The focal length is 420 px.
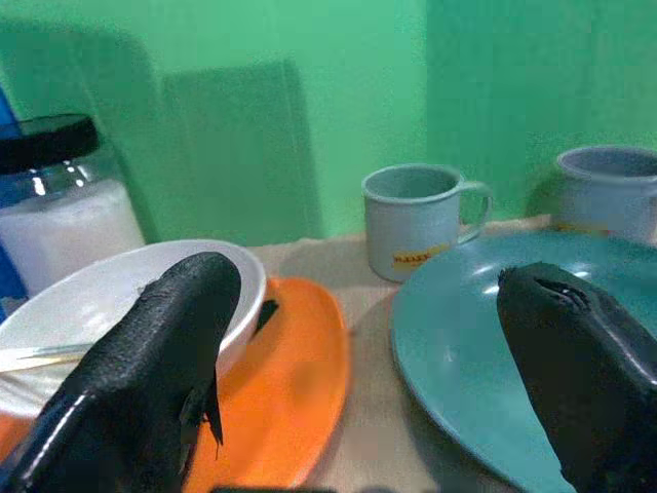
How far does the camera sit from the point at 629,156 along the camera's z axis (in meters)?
0.360

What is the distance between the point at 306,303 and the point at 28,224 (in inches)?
9.09

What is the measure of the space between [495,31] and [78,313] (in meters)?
0.401

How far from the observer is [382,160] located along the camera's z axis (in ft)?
1.357

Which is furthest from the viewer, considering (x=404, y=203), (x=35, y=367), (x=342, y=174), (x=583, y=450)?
(x=342, y=174)

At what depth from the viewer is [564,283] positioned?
3.16 inches

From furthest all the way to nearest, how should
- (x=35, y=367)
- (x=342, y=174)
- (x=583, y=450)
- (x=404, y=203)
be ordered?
1. (x=342, y=174)
2. (x=404, y=203)
3. (x=35, y=367)
4. (x=583, y=450)

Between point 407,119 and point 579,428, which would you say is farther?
point 407,119

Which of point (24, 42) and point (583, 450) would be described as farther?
point (24, 42)

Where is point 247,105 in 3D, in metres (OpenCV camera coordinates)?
(-0.077, -0.136, 0.390)

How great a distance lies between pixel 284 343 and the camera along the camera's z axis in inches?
11.69

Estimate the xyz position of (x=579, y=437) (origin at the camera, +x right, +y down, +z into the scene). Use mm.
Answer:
(43, 32, 72)

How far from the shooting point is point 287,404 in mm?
249

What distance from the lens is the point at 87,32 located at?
1.177ft

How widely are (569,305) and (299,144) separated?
0.358 meters

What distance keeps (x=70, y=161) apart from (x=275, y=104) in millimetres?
180

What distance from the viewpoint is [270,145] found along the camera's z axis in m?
0.407

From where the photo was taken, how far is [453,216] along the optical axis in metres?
0.338

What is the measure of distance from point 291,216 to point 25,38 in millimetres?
280

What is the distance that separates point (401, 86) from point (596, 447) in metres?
0.363

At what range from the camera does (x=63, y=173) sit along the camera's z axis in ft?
1.102

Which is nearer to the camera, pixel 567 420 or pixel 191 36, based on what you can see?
pixel 567 420

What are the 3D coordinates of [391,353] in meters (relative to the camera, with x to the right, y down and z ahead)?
(0.042, 0.070, 0.281)
